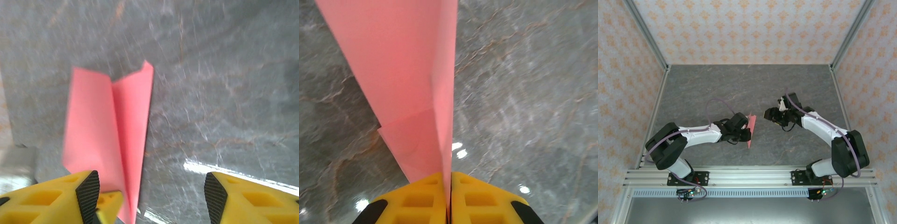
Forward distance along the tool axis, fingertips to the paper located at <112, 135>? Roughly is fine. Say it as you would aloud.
ten centimetres
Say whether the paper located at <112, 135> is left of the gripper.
yes
